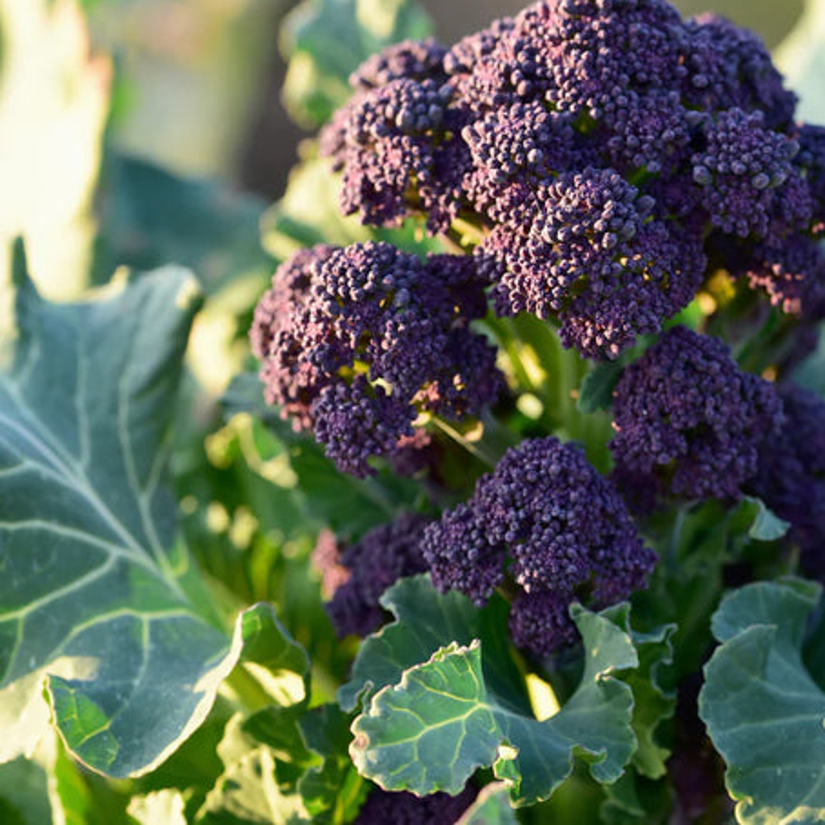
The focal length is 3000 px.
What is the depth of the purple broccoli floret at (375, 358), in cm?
64.9
